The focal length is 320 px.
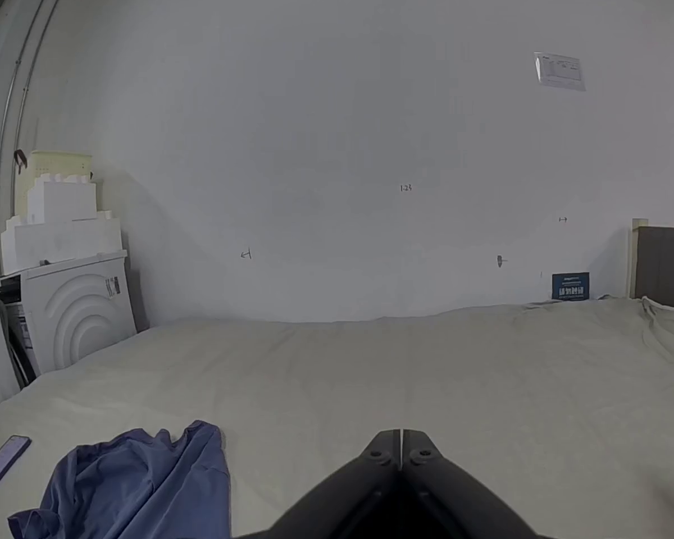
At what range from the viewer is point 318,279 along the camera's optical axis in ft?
4.00

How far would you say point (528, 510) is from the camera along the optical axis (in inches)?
9.37

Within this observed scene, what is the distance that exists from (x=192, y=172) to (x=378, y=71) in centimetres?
86.5

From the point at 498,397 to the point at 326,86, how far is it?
1.19 m

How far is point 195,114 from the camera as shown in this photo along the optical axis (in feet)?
4.11

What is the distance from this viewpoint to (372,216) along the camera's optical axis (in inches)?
45.34

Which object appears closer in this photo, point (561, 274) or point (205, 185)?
point (561, 274)

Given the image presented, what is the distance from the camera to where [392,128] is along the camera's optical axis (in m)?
1.10

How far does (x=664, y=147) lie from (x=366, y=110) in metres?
1.35

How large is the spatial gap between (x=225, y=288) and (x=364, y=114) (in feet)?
2.89

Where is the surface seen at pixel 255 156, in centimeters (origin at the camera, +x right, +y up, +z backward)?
(-33.4, 44.7, -121.7)

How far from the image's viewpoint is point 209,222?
4.238 ft

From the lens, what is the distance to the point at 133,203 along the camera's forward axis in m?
1.37

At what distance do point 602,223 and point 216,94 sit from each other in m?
1.70

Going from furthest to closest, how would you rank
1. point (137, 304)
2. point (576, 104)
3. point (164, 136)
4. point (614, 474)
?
point (137, 304), point (164, 136), point (576, 104), point (614, 474)

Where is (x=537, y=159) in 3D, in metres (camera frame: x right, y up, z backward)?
(0.734, 0.437, -0.995)

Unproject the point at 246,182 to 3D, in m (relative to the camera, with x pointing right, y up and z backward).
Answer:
(-0.369, 0.349, -1.237)

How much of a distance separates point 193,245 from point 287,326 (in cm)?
58.7

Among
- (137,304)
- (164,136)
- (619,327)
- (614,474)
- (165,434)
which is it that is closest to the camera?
(614,474)

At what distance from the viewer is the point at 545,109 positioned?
37.75 inches

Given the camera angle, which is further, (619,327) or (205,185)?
(205,185)

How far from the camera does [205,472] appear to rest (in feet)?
1.19

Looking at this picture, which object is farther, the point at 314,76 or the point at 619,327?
the point at 314,76
